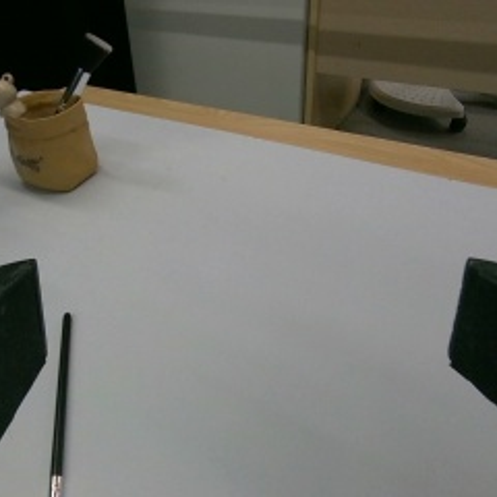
1. depth from camera for the small tan pouch-like cup at (x=52, y=150)
[centimeters]
41.2cm
2. Tell me how wide the small tan pouch-like cup at (x=52, y=150) is. [centimeters]
7.4cm
3. What's the physical length of the small tan pouch-like cup at (x=52, y=150) in centimeters?
10.4cm
